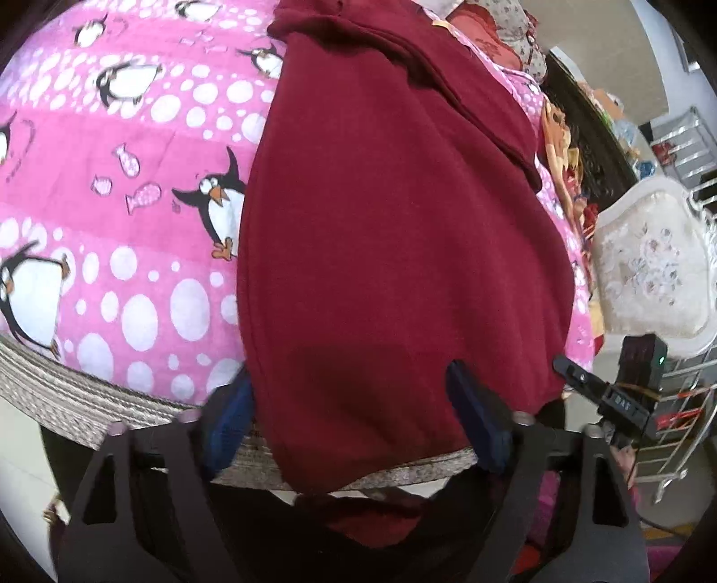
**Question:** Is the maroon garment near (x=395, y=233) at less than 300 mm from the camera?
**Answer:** yes

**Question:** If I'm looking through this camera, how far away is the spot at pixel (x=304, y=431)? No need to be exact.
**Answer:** 11 cm

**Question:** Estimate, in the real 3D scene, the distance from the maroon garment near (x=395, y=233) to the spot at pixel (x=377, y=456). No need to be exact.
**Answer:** 12 cm

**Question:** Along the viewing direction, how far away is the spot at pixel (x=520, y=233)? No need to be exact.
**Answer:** 23 cm

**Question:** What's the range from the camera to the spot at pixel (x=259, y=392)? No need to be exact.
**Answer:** 10 cm

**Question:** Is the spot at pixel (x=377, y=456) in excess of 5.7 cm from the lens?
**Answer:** yes

